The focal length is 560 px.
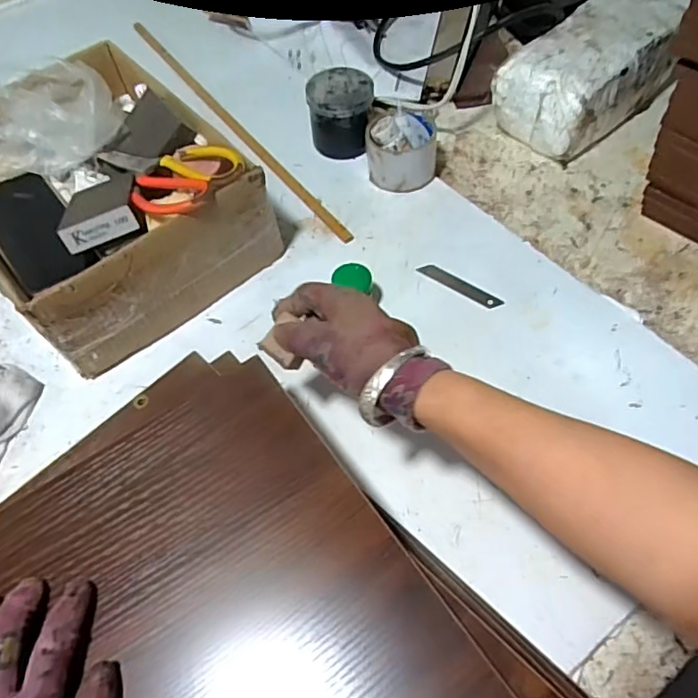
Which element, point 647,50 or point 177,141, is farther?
point 647,50

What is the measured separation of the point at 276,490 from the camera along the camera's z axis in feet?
1.29

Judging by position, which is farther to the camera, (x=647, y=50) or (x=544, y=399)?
(x=647, y=50)

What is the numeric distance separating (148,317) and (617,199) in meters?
0.56

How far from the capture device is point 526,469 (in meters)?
0.32

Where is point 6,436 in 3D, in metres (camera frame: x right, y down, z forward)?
(-0.323, 0.082, 0.528)

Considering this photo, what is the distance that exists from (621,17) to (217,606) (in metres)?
0.79

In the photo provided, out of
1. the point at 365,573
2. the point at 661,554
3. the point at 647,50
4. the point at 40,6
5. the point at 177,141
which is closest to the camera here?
the point at 661,554

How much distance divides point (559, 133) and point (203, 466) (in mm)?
561

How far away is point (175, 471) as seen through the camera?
41.0cm

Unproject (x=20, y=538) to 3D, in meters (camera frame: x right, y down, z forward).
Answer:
(-0.227, 0.131, 0.387)

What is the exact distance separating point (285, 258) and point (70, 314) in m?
0.24

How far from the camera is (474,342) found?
21.81 inches

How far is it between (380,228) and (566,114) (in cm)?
25.4

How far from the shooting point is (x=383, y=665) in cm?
33.8

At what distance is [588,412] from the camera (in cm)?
51.5

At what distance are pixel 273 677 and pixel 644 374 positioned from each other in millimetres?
412

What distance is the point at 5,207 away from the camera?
0.60 m

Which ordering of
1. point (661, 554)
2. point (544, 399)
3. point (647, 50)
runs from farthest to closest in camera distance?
point (647, 50)
point (544, 399)
point (661, 554)

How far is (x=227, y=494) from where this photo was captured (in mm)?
397

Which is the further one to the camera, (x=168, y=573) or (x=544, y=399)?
(x=544, y=399)

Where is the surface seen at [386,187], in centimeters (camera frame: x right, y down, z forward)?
(4.5, -19.7, 68.3)

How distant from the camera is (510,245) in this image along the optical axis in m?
0.63
